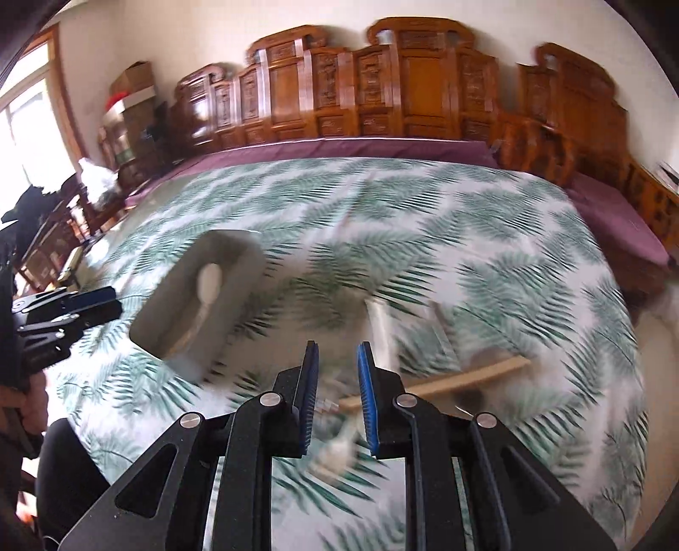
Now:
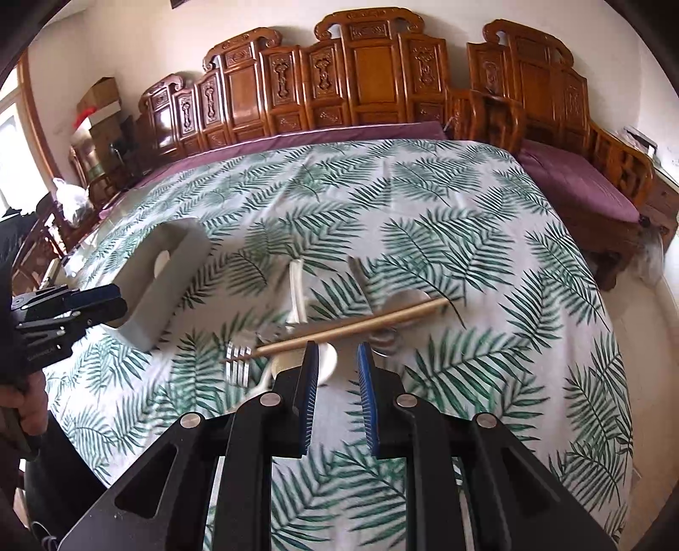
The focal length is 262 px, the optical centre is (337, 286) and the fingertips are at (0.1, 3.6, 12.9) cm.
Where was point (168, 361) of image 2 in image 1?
[223, 399]
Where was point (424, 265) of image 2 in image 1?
[500, 317]
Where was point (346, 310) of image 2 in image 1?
[430, 362]
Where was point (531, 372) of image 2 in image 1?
[581, 427]
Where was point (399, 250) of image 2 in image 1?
[476, 297]
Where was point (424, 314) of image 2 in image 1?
[507, 373]
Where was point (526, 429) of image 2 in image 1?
[571, 477]
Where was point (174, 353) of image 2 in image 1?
[230, 391]
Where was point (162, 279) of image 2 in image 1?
[218, 299]
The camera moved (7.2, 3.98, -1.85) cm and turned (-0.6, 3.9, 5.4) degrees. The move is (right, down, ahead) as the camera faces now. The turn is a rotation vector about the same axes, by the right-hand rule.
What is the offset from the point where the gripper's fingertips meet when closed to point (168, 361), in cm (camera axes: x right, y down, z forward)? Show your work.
In image 1: (223, 399)
Lens distortion: large, but it mostly cancels out here
With the camera's turn undone = (223, 399) rotated by (0.6, -3.9, -5.4) degrees = (213, 411)
Disparity in y = 411 − 361 = 50 px
Pixels from centre = 411 − 286 = 125 px
Depth = (focal length × move down − pixels from centre × move ahead) / disparity = (262 × 3.98 − 125 × (-1.85)) / 50 = (1042.76 − (-231.25)) / 50 = 1274.01 / 50 = 25.5 cm
Right of the camera ≈ -20.1 cm
Down from the camera ≈ 8.9 cm
From the fingertips = (right, down, depth) − fingertips = (-20.1, 8.9, 25.5) − (0.1, 3.6, 12.9) = (-20.2, 5.3, 12.6) cm
Between the fingers? no
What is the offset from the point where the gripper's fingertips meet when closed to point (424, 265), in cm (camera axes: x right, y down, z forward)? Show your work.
In image 1: (500, 317)
Lens distortion: too large to triangulate
Estimated depth ≈ 28.5 cm
Right of the camera ≈ 9.8 cm
Down from the camera ≈ -2.3 cm
From the fingertips = (right, down, depth) − fingertips = (9.8, -2.3, 28.5) − (0.1, 3.6, 12.9) = (9.7, -5.9, 15.6) cm
Between the fingers? no
